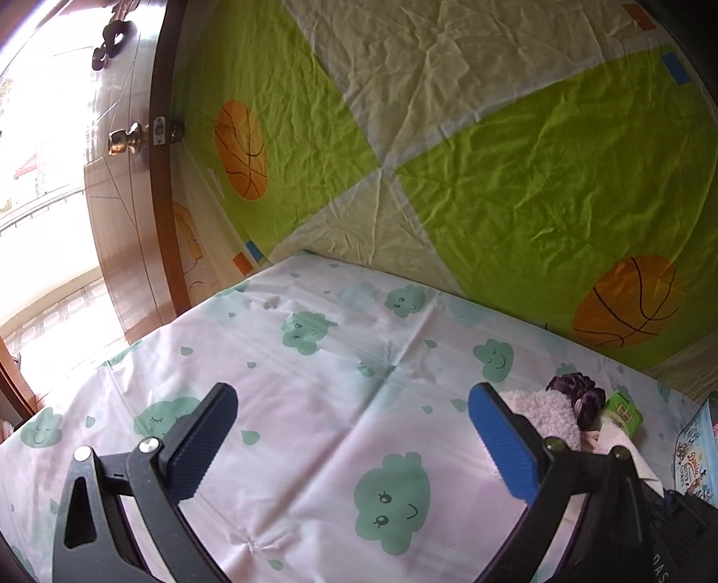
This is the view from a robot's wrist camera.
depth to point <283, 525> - 11 cm
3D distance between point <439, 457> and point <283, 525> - 11 cm
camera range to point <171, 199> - 43 cm
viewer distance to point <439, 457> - 15 cm
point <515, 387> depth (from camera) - 21 cm
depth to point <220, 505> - 11 cm
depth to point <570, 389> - 17 cm
